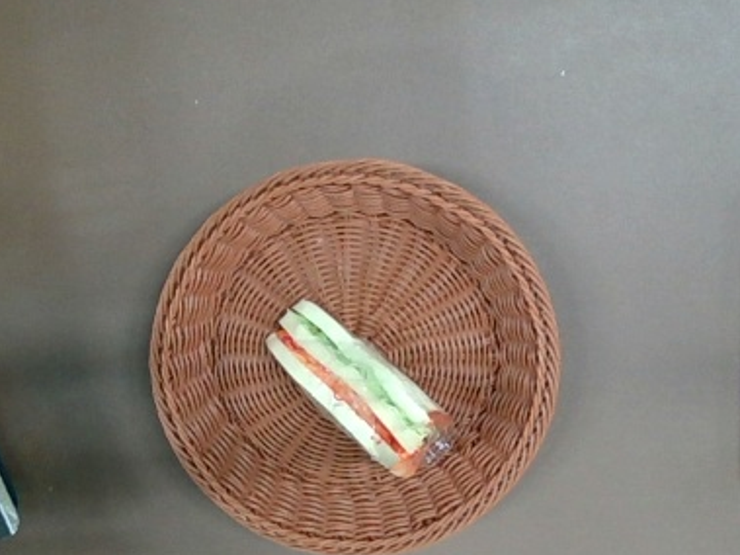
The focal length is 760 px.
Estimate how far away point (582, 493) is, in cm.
61.6
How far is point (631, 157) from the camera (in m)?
0.55
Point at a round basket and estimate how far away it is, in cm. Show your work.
Position in the image: (411, 260)
Opposite edges: (213, 215), (496, 499)
Size in the image = sqrt((496 - 213)^2 + (499 - 215)^2) = 401 px
Physical size: about 28.9 cm
Depth = focal length * physical size / size in the image = 760 * 28.9 / 401 = 54.8 cm
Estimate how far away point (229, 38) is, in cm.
54.5
